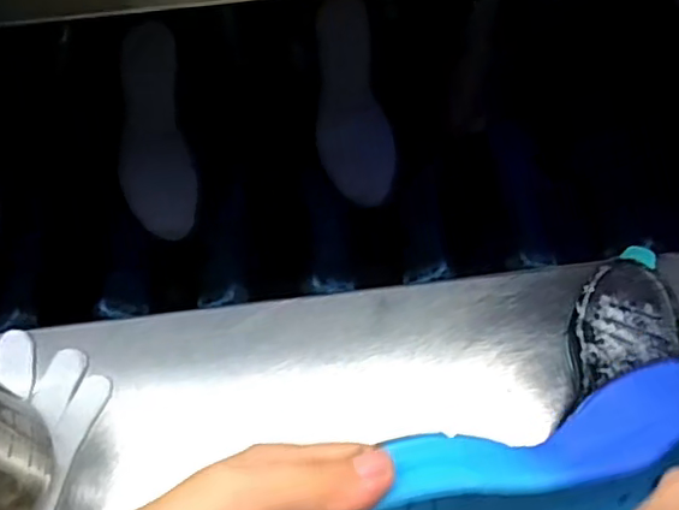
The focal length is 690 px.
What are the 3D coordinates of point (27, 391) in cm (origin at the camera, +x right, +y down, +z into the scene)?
(-24.8, 10.8, 55.8)

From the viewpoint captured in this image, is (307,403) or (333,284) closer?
(307,403)

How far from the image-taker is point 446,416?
20.70 inches

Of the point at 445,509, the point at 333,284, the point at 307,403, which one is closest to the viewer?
the point at 445,509

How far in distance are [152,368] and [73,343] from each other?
7.0 cm

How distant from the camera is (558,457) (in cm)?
26.2

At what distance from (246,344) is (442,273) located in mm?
191

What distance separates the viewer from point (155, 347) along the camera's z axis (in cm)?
56.8

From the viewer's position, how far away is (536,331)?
54.8 centimetres

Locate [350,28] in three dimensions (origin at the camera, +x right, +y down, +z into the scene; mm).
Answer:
(11, -227, 693)

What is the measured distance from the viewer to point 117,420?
542 mm

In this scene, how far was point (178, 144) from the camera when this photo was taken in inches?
26.34

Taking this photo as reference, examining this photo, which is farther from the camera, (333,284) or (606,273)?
(333,284)

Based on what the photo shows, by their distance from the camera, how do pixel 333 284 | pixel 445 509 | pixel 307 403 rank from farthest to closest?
pixel 333 284 > pixel 307 403 > pixel 445 509

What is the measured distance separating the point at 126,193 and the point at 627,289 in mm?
459

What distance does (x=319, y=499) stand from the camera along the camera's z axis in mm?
205

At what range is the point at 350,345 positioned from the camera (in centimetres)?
56.0

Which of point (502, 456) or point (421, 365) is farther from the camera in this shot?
point (421, 365)

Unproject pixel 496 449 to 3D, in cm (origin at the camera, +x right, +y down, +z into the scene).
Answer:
(5.9, 7.2, 25.9)

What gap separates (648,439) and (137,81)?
1.846ft

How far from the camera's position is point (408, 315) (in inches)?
22.51

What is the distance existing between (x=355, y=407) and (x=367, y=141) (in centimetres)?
27.3

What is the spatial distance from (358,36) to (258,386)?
36.4 cm
